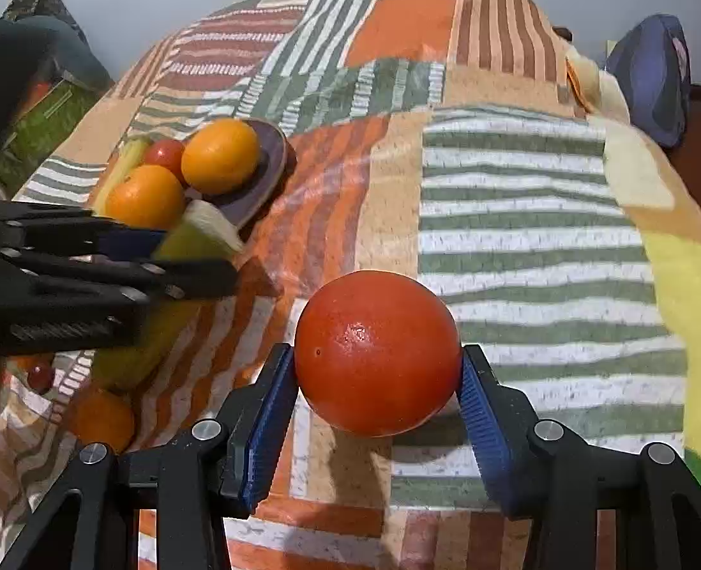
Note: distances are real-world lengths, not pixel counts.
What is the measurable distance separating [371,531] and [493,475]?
0.265 ft

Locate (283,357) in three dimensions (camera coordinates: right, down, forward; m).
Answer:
(-0.019, 0.020, 0.109)

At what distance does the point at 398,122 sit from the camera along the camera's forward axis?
0.28 meters

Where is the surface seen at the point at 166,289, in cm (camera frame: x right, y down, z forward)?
(-7.2, 0.3, 14.2)

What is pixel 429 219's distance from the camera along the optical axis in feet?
0.70

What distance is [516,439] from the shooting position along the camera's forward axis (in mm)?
72

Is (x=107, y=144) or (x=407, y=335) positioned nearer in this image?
(x=407, y=335)

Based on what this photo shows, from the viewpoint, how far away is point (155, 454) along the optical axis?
73 millimetres

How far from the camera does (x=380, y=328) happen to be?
0.10 metres

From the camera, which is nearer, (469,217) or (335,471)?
(335,471)

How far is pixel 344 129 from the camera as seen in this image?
30.0 cm

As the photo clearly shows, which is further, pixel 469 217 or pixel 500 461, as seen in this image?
pixel 469 217

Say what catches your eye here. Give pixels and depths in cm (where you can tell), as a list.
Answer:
- plate (258, 181)
- big red tomato (379, 351): 9.7 cm
- blue bag (650, 73): 80.4 cm
- small red fruit (42, 376): 20.9 cm

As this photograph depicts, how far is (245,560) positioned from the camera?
0.416 ft

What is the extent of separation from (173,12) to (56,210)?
1.40 meters

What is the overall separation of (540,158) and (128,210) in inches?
11.25

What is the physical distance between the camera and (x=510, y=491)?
2.46 inches

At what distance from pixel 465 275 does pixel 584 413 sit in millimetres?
94
